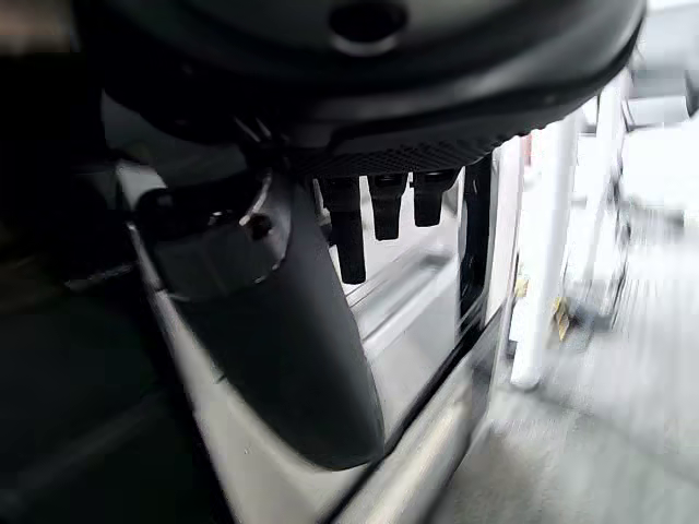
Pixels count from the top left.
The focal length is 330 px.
From the camera's point of view, is the surface at 190,15 or the surface at 350,173 farther away? Tell me briefly.
My answer is the surface at 350,173.
From the camera's point of view, is the surface at 166,322 or the surface at 250,335 farther away? Tell me briefly.
My answer is the surface at 166,322.
From the camera's point of view, is the surface at 87,178 or the surface at 134,357 farther away? Tell me briefly.
My answer is the surface at 134,357.
For this image, determine the depth of the surface at 185,309. (Unit: cm) Tell me briefly.
It's 7.3 centimetres away.
Could you work out the distance between the surface at 185,309 and the surface at 350,173, in cm? Tell me briefly.
Straight line: 4.8 centimetres.
How far is the surface at 250,335 from the surface at 166,322, in cm? Tell me briefly.
That's roughly 6.1 centimetres.
